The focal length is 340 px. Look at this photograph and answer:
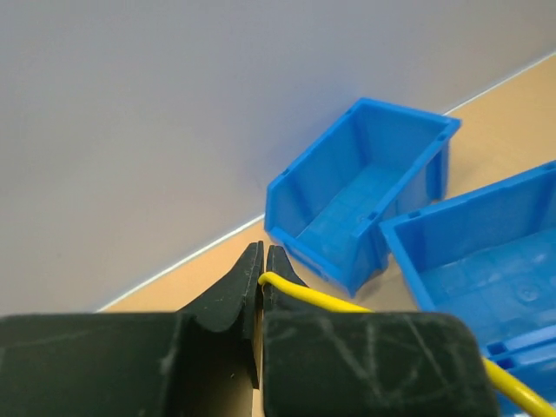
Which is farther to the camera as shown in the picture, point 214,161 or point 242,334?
point 214,161

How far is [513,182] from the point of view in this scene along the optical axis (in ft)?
1.08

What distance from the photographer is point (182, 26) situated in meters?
0.36

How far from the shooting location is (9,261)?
45.6cm

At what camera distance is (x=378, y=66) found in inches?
18.97

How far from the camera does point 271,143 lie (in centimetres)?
49.6

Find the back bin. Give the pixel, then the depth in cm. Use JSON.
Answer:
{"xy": [365, 188], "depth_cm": 53.1}

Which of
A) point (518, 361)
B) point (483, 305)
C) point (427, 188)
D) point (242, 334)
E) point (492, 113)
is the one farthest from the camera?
point (492, 113)

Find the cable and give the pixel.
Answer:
(347, 304)

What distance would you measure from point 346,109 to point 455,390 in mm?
514

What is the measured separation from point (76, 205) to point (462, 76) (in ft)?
2.01

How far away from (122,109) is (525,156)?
0.54 meters

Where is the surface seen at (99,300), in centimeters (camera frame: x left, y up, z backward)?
(30.0, -14.4, -55.9)

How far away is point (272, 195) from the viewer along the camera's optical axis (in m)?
0.45

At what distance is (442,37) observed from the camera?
1.610 ft

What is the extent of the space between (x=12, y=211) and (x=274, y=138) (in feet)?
1.14

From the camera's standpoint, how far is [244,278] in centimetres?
10.1

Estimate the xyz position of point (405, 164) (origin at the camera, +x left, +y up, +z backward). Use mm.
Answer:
(-186, 73, -506)

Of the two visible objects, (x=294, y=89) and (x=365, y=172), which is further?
(x=365, y=172)
